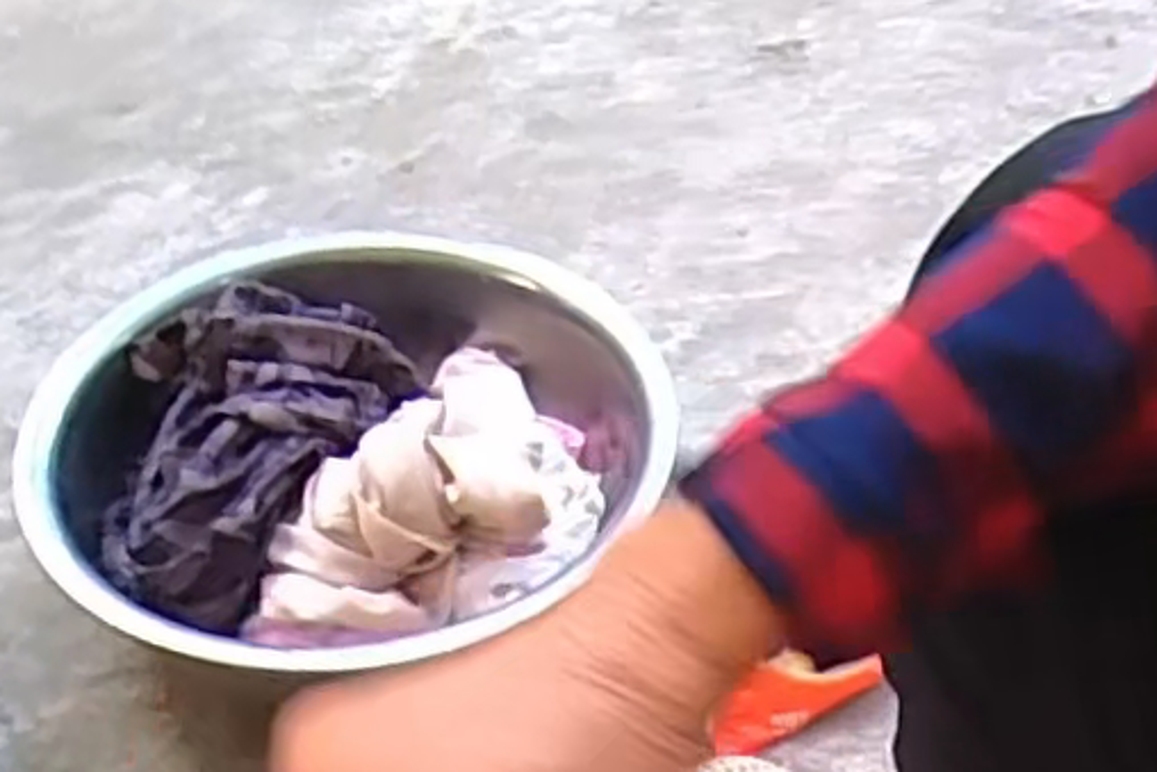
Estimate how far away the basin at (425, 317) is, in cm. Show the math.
Edge pixels: (12, 453), (679, 453)
Physical span ≈ 40.6 cm
Apparent span = 679 - 12 = 667 px
Focal length ≈ 1410 px
Depth = focal length * physical span / apparent span = 1410 * 40.6 / 667 = 85.8 cm
